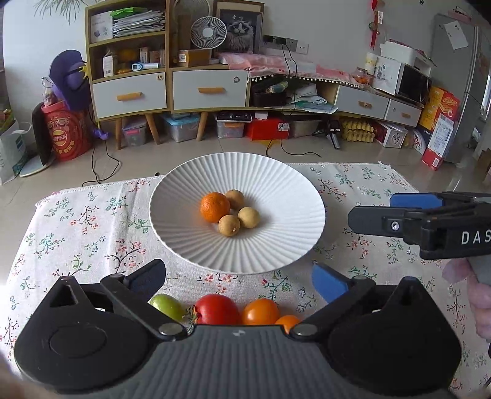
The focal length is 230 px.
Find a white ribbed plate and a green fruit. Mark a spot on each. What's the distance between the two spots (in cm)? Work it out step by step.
White ribbed plate: pixel (276, 184), depth ≈ 31.1 cm
Green fruit: pixel (167, 305), depth ≈ 18.1 cm
Difference across the image ≈ 16.4 cm
Depth difference = 31.1 - 18.1 = 13.0 cm
Distance = √(difference across the image² + depth difference²) = √(16.4² + 13.0²) = 20.9 cm
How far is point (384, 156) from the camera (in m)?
1.267
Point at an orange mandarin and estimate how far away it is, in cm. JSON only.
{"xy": [214, 206], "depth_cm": 26.0}
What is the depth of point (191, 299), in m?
0.209
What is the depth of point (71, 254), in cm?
22.8
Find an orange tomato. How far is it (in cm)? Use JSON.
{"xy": [260, 311], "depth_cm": 18.1}
